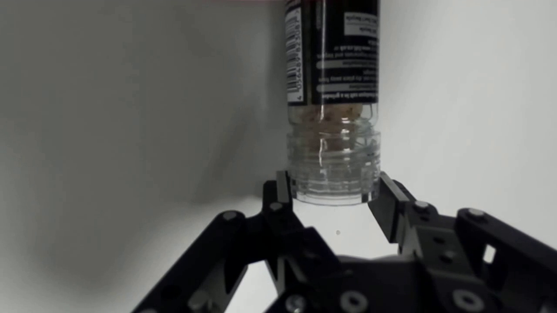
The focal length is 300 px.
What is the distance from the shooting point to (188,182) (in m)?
0.14

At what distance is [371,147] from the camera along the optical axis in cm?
13.4

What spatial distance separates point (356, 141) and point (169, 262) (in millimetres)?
106

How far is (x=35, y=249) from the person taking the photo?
124mm

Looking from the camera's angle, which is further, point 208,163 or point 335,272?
point 208,163

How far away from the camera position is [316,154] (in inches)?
5.18

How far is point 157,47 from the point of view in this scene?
13.0 centimetres

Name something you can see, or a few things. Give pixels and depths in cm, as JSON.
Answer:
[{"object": "bottle", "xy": [333, 52], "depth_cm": 11.9}]

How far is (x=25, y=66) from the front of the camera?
114 mm

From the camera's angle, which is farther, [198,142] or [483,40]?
[483,40]

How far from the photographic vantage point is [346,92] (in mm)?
122

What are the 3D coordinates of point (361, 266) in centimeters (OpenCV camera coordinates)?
(2.6, 3.3, 8.9)

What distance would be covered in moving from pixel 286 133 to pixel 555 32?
236mm

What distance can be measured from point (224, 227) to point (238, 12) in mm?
98

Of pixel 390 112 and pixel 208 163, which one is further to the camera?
pixel 390 112

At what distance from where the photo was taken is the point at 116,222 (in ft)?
0.44

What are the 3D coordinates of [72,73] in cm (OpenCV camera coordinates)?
(-8.1, -3.3, 12.0)

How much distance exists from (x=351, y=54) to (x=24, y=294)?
0.17m
